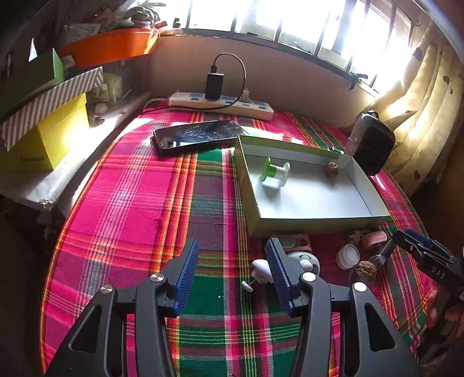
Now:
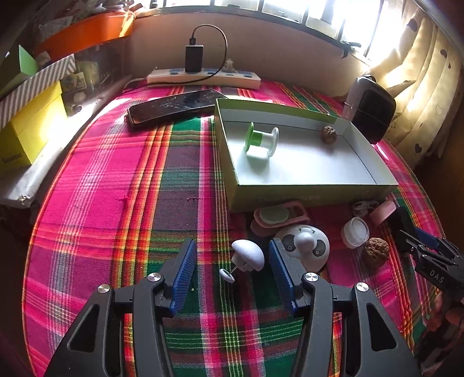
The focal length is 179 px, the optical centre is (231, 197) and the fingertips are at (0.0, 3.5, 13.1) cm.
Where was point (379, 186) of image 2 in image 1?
[373, 217]
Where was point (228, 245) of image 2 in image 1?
[247, 263]
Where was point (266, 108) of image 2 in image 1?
[281, 145]
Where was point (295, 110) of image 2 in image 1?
[305, 147]
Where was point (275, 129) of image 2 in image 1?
[287, 164]
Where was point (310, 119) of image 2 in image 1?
[316, 155]
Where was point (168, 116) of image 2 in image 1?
[193, 145]
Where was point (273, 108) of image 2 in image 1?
[287, 145]
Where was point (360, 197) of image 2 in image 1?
[355, 226]
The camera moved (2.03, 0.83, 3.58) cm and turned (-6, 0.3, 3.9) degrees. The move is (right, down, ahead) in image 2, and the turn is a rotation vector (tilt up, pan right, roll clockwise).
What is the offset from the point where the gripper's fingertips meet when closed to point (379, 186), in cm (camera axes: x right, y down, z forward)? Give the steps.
Same point in image 1: (373, 217)
Lens distortion: too large to triangulate
Estimated depth ≈ 15.5 cm
Right of the camera ≈ 17.2 cm
Down from the camera ≈ -1.3 cm
From the fingertips = (right, down, depth) - fingertips = (17.2, -1.3, 15.5) - (0.0, 3.5, 13.1) = (17.2, -4.8, 2.4) cm
Between the fingers? no
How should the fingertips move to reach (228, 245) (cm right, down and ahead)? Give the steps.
Same point in image 1: (247, 263)
Lens distortion: too large to triangulate
Estimated depth ≈ 13.0 cm
Right of the camera = (x - centre x) · depth / focal length = (228 - 231) · 13.0 / 179 = -0.2 cm
Down from the camera = (y - centre y) · depth / focal length = (245 - 197) · 13.0 / 179 = 3.5 cm
From the fingertips = (right, down, depth) - fingertips = (-0.2, 3.5, 13.0) - (0.0, 3.5, 13.1) = (-0.2, 0.0, -0.1) cm
Between the fingers? yes
